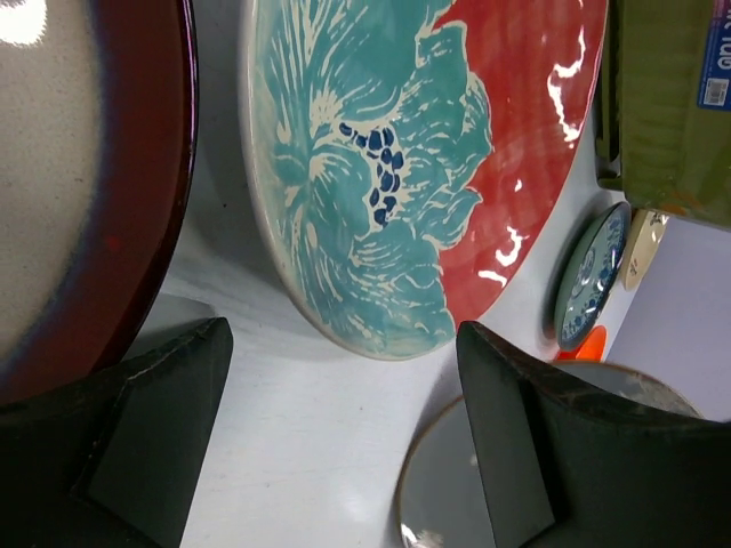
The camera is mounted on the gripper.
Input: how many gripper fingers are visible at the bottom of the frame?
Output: There are two gripper fingers visible.
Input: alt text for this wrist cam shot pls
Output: Gripper over assorted dishes on a white surface
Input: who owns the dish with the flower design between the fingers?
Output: Can't tell from the photo
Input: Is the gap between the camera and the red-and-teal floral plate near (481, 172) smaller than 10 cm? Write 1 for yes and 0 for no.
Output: 0
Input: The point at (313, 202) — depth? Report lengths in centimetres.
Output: about 13.9 cm
